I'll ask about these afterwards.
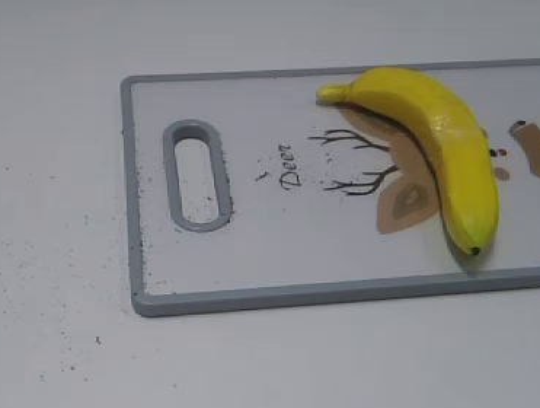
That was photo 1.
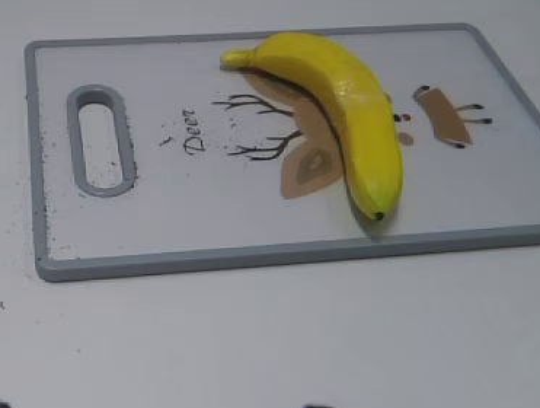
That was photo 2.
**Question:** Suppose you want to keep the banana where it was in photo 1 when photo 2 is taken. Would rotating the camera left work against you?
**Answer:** no

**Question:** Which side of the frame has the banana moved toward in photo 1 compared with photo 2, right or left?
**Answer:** right

